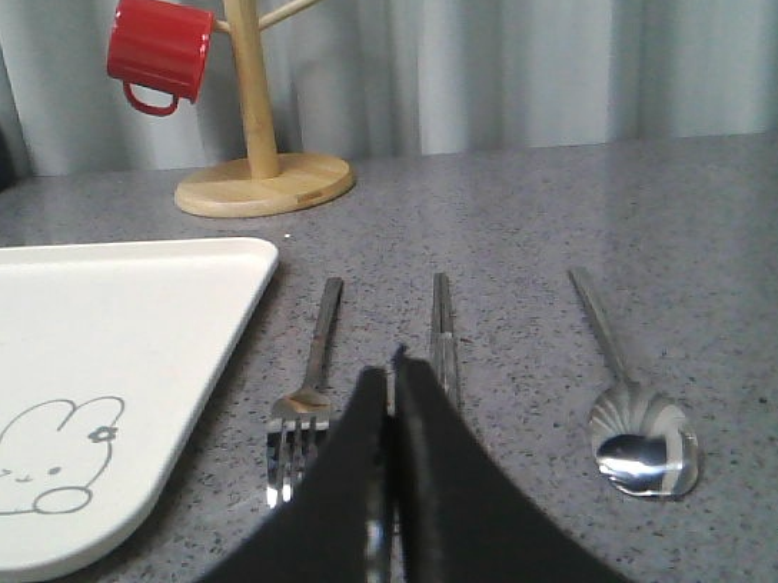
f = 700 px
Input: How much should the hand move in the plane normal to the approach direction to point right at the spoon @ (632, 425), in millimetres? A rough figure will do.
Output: The sideways and vertical offset from the gripper's axis to the spoon @ (632, 425) is 91 millimetres to the right and 95 millimetres down.
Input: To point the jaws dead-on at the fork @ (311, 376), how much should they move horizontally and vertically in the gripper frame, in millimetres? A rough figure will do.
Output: The sideways and vertical offset from the gripper's axis to the fork @ (311, 376) is 37 millimetres to the left and 106 millimetres down.
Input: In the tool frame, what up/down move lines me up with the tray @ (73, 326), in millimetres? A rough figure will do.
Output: The gripper's vertical error to the tray @ (73, 326), expressed in its own frame, is 117 millimetres down.
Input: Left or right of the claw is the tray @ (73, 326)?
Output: To bring the tool in line with the tray @ (73, 326), nudge it left.
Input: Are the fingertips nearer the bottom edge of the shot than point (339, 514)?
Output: No.
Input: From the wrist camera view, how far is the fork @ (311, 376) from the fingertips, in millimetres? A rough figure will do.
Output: The fork @ (311, 376) lies roughly 209 millimetres from the fingertips.
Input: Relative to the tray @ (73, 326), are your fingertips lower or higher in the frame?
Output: The fingertips are lower in the frame.
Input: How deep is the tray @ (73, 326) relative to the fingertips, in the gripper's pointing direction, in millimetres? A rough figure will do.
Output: The forward offset of the tray @ (73, 326) from the gripper's fingertips along the gripper's axis is 242 millimetres.
